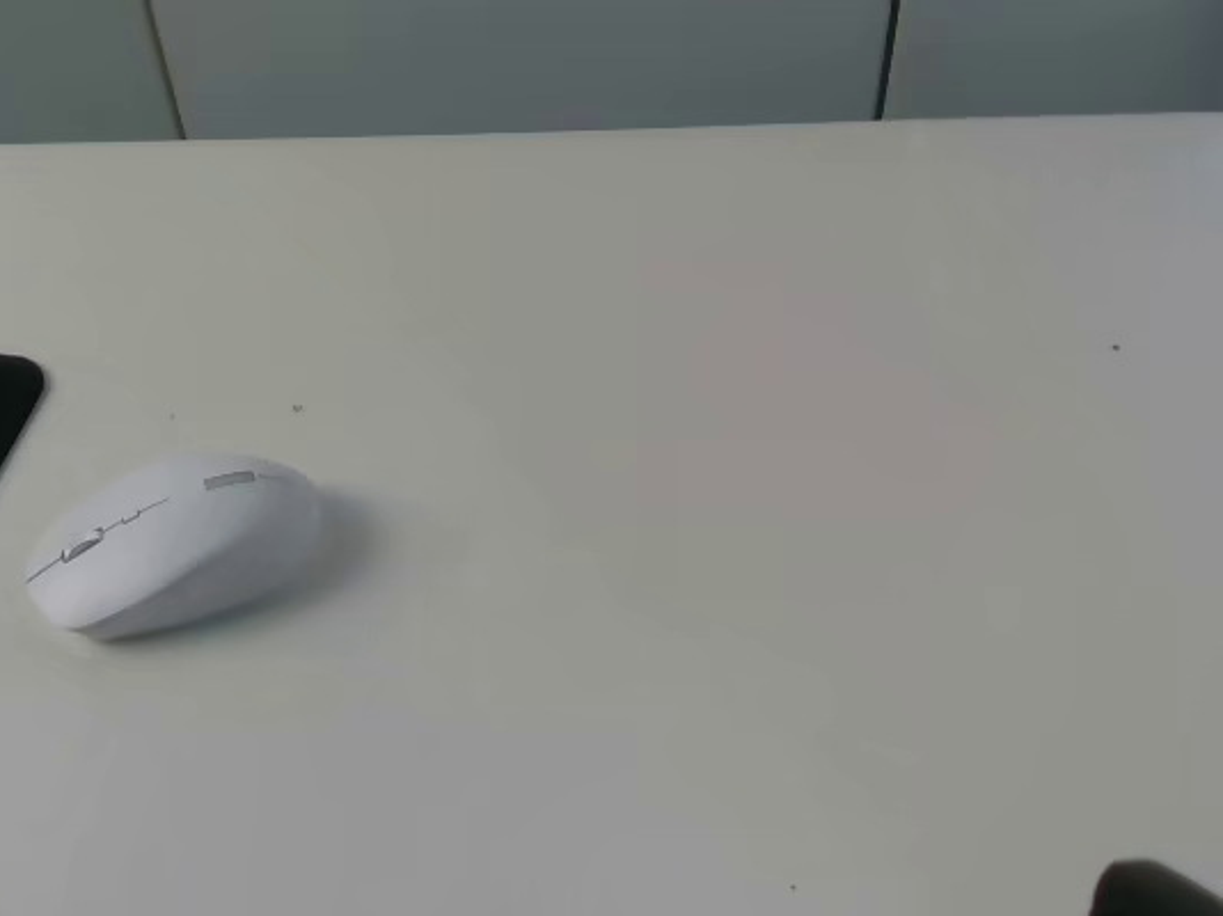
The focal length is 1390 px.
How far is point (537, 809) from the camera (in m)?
0.42
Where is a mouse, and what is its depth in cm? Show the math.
Location: (177, 543)
Endpoints: (28, 585), (327, 497)
Apparent span = sqrt((327 - 28)**2 + (585 - 497)**2) = 312 px
Actual span ~ 10.6 cm
Depth = focal length * actual span / apparent span = 1390 * 10.6 / 312 = 47.2 cm
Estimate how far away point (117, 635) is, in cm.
47.0
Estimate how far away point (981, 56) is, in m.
0.78
